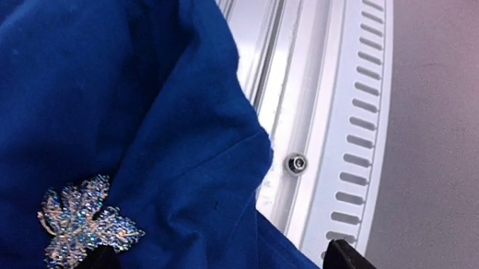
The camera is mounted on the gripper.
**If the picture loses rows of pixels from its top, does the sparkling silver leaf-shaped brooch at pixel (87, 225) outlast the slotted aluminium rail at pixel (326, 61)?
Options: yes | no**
yes

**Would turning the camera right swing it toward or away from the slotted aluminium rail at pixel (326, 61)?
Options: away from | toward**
toward

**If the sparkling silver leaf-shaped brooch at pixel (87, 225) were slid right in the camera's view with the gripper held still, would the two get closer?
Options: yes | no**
yes

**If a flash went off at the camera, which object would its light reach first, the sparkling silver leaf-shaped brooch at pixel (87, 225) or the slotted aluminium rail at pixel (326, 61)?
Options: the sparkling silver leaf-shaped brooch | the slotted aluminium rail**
the sparkling silver leaf-shaped brooch

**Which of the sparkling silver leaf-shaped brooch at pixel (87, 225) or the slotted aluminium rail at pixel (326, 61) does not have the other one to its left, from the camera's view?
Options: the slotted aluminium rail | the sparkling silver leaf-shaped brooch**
the sparkling silver leaf-shaped brooch

